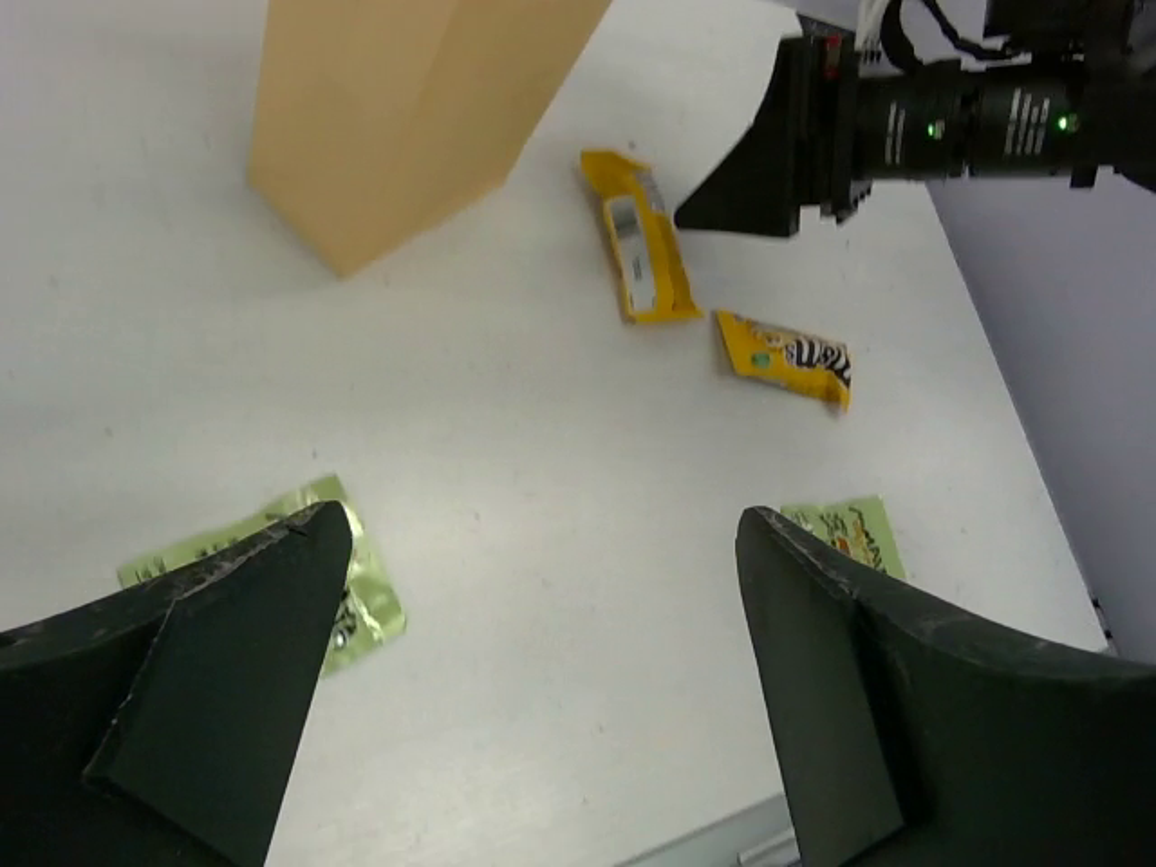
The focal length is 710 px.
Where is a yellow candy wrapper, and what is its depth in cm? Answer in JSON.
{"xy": [656, 288], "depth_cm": 50.6}
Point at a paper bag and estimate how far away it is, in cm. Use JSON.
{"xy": [400, 107], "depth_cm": 29.6}
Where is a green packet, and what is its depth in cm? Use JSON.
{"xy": [371, 615], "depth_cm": 36.1}
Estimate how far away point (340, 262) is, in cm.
40.5
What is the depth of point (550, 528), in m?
0.425
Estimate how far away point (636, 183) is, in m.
0.521
